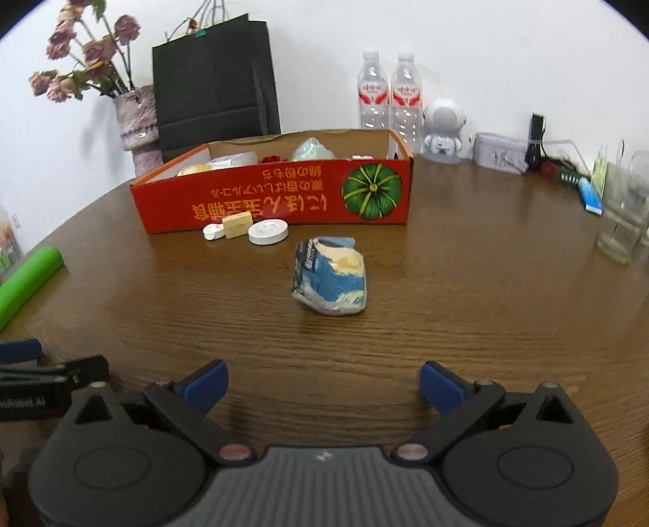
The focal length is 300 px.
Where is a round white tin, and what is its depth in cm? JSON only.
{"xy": [268, 232], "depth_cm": 28.9}
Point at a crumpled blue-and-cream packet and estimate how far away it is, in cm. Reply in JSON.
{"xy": [330, 277], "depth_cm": 20.8}
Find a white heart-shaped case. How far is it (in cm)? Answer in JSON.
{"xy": [213, 232], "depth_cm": 30.2}
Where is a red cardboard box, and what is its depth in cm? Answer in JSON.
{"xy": [284, 194], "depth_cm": 29.2}
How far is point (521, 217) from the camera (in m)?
0.32
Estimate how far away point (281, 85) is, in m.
0.54
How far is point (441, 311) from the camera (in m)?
0.20
